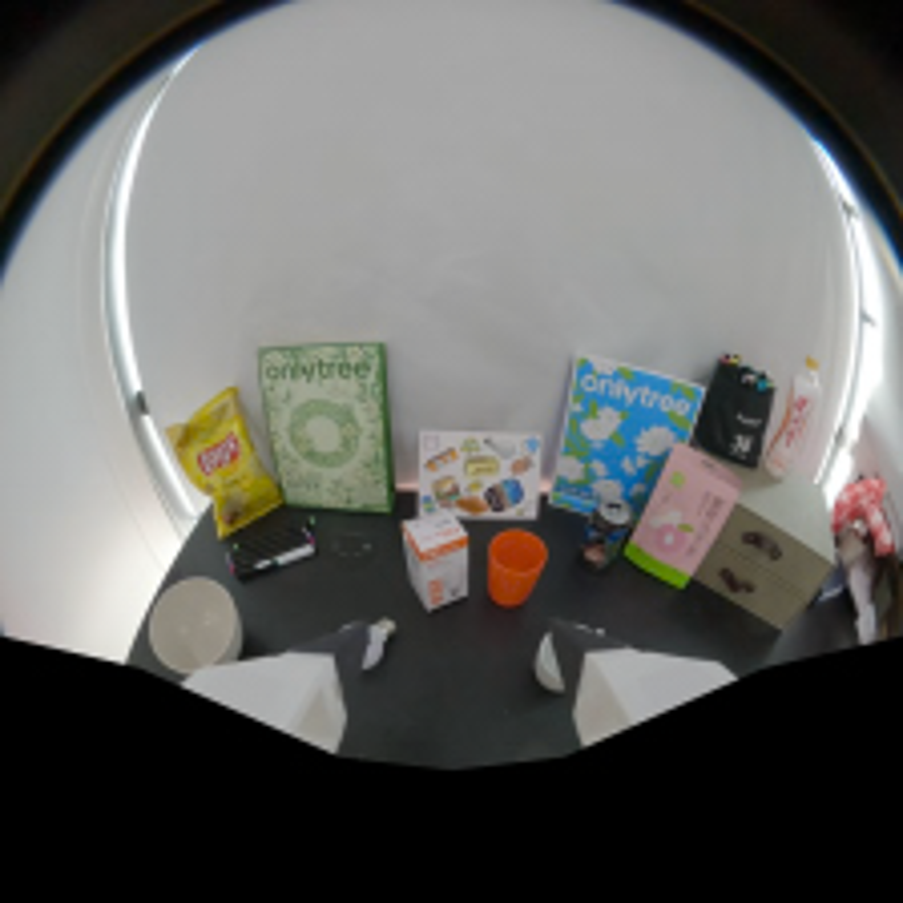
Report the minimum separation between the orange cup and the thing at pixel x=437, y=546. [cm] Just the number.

2.6

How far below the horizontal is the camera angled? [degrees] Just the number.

33

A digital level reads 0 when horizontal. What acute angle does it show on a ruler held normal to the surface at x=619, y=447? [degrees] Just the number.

2

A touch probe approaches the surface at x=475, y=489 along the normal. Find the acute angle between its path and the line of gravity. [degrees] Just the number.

65

